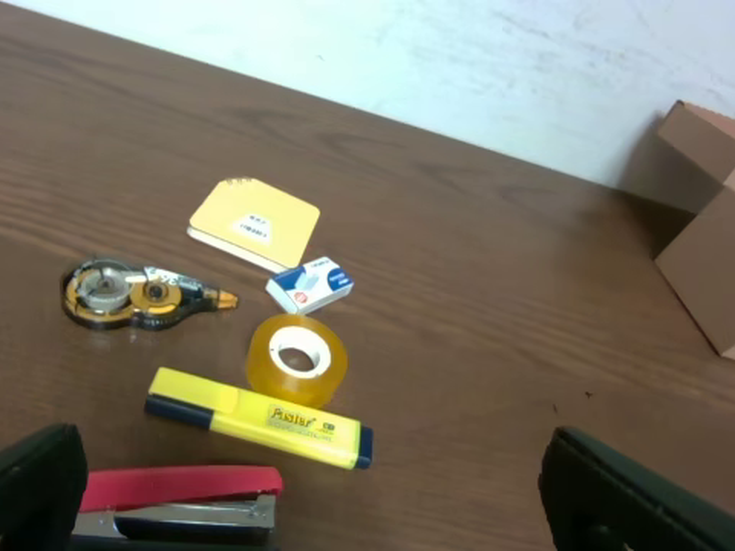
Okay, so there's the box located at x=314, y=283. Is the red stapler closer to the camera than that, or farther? closer
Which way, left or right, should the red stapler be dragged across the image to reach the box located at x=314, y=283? right
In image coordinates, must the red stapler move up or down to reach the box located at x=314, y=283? up
